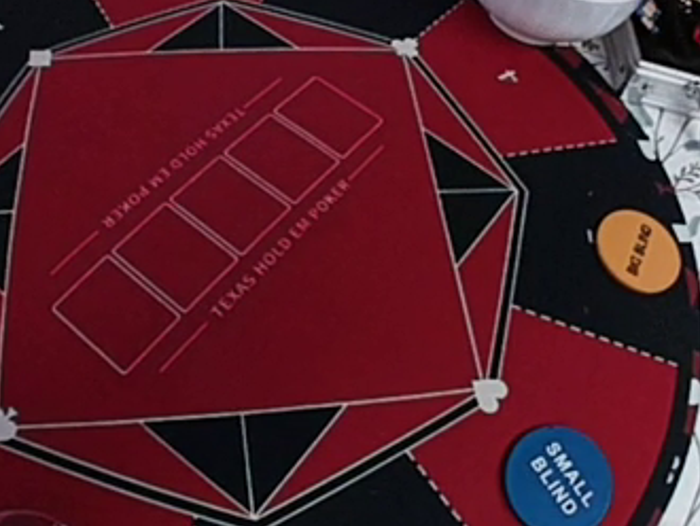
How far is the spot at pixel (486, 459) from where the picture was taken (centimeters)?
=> 28.6
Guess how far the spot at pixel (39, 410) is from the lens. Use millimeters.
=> 269
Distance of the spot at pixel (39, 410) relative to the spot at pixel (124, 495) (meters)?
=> 0.049
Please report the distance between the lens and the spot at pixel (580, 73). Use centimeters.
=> 41.6
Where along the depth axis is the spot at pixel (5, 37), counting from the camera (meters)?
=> 0.366
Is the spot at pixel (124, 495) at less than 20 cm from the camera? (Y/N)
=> N
